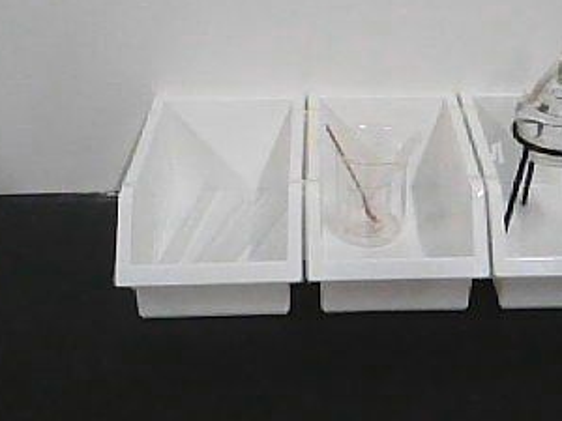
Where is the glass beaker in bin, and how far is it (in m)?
(371, 163), 0.969 m
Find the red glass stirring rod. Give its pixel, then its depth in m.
(369, 212), 0.928 m
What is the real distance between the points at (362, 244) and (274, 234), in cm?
9.0
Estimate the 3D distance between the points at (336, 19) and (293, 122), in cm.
11.4
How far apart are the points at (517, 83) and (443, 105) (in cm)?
8.2
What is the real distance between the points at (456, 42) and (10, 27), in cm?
44.6
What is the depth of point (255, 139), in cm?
96.1
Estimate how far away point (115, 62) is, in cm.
92.8
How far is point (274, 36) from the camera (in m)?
0.93
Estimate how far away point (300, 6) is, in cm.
91.9
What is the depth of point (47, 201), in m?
0.99
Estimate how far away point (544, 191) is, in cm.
98.6
